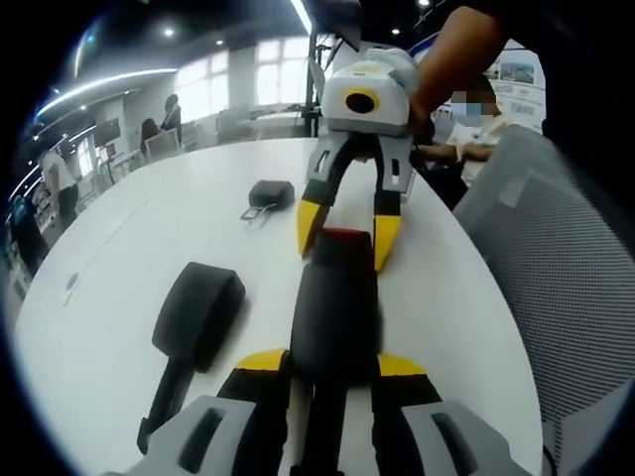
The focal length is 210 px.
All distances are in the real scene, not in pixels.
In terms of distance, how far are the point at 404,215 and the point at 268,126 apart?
2273 mm

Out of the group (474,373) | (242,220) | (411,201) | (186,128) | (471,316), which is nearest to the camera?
(474,373)

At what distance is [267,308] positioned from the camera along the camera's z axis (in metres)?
0.15

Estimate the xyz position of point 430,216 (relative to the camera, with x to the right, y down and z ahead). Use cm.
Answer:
(14.8, -5.5, 27.3)

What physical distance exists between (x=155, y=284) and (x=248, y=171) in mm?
312

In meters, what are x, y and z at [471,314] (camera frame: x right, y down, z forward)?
(0.129, 0.053, 0.149)

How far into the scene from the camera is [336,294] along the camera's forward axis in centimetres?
12.9

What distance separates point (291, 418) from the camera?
9.3cm

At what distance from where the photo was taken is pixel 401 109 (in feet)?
0.43

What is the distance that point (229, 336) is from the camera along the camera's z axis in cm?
13.3

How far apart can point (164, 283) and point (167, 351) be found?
98 mm

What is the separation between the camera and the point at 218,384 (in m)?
0.11

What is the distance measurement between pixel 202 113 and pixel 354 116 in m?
5.01

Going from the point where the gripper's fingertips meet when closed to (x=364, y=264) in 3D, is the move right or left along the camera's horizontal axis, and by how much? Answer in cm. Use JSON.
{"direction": "right", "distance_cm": 2.5}

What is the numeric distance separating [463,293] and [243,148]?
70.3 centimetres

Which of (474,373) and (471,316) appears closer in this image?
(474,373)

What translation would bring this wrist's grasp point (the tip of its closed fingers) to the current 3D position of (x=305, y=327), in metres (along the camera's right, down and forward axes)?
(-0.016, -0.017, 0.001)

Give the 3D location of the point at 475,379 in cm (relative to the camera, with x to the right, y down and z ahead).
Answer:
(11.0, 9.1, 10.5)

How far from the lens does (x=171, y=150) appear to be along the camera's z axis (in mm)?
2283

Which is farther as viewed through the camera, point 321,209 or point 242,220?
point 242,220

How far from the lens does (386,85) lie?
0.11 meters

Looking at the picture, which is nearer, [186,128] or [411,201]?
[411,201]

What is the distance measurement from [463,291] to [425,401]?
147 millimetres

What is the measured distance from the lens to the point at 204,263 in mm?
189

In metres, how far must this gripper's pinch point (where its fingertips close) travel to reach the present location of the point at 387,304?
0.07

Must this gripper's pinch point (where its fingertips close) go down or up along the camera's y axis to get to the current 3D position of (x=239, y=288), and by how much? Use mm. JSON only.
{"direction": "up", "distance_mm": 34}

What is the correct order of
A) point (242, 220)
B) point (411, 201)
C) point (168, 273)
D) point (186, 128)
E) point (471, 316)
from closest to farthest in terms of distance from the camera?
point (471, 316) < point (168, 273) < point (242, 220) < point (411, 201) < point (186, 128)
